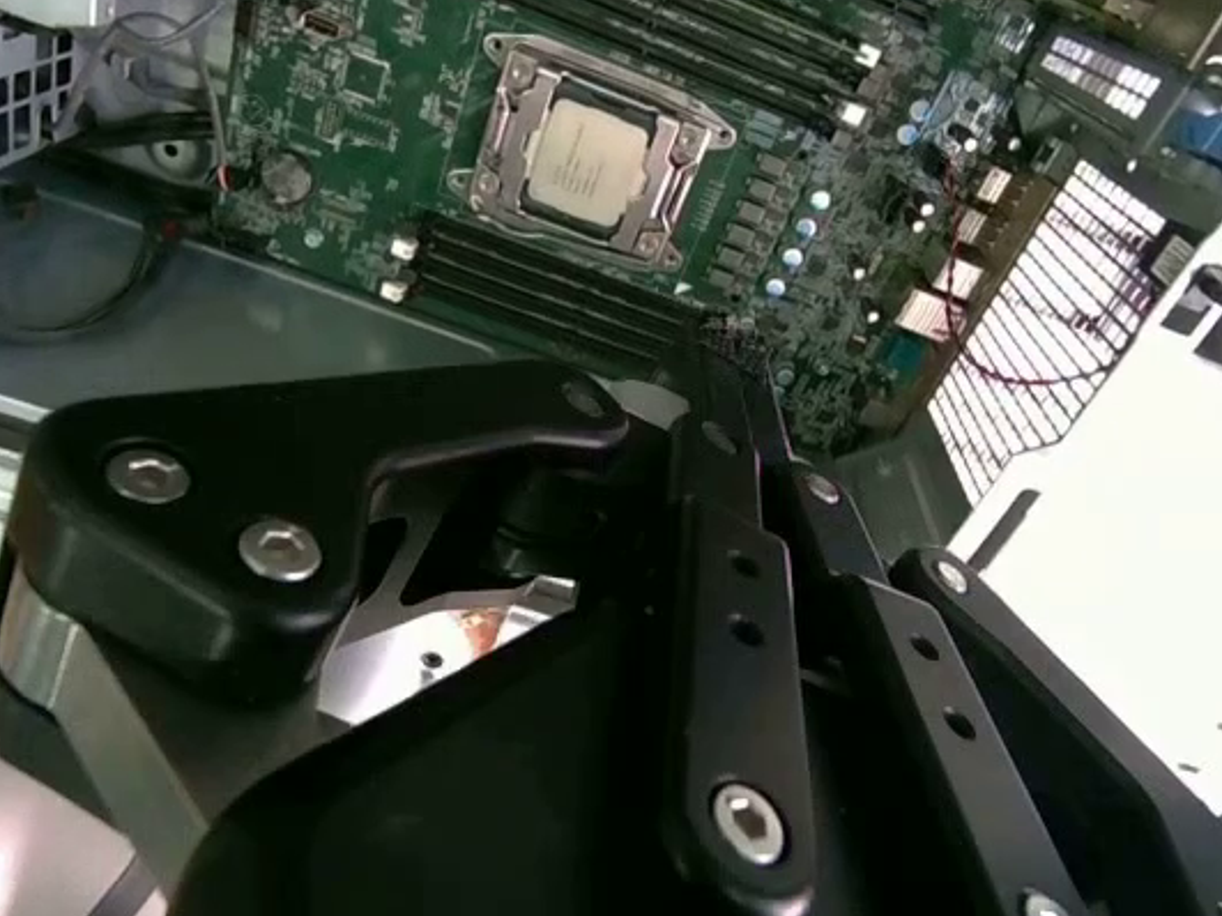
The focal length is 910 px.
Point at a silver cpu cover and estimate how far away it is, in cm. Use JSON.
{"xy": [512, 118], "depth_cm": 35.6}
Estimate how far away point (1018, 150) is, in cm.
35.1
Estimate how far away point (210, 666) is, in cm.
7.0
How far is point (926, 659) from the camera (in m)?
0.091
